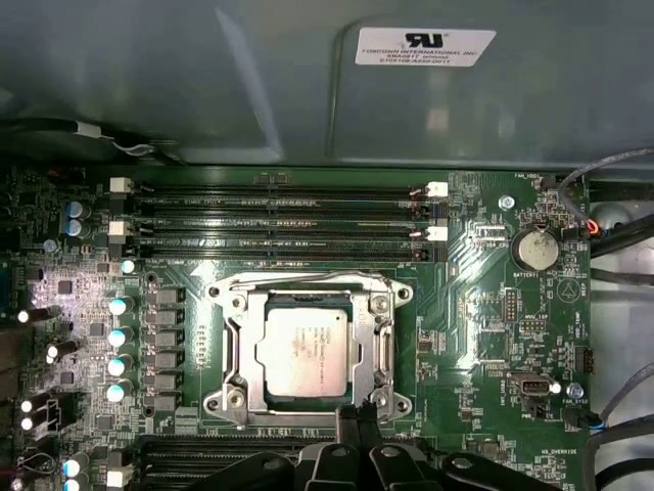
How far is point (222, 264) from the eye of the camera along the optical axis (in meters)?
0.202

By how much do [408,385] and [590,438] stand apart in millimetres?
86

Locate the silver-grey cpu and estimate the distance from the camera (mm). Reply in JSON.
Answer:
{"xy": [304, 351], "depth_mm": 193}

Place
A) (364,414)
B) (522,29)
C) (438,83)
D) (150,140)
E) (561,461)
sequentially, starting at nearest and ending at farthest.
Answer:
(522,29)
(438,83)
(364,414)
(150,140)
(561,461)

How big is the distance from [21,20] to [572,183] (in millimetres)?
226

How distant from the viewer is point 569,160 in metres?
0.192

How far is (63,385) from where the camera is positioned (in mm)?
200

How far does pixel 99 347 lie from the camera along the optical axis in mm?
200

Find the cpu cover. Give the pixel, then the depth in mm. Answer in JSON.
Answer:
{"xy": [237, 353], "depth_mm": 196}

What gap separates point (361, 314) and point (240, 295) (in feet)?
0.193

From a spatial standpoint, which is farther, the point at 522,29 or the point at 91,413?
the point at 91,413

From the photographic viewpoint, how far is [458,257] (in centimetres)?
20.4

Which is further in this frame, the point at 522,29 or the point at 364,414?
the point at 364,414

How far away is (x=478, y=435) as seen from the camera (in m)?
0.202

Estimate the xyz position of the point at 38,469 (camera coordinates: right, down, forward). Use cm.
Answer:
(-14.1, 10.7, 19.7)

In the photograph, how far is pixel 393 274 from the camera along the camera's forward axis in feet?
0.666

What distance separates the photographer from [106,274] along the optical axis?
0.660 feet

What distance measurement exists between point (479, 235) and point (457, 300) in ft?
0.113

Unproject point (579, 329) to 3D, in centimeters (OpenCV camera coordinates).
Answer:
(12.9, 4.0, 20.4)
